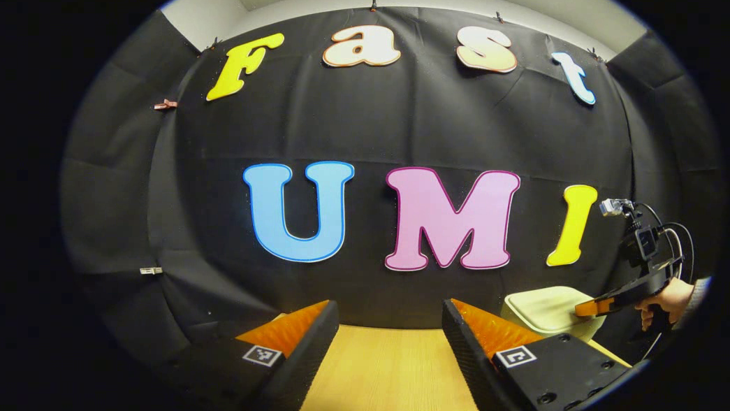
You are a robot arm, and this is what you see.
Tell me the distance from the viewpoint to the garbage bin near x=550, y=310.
264mm
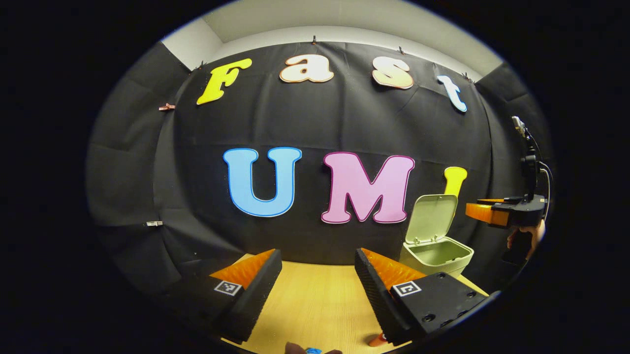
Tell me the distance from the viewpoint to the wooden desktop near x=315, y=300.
429mm
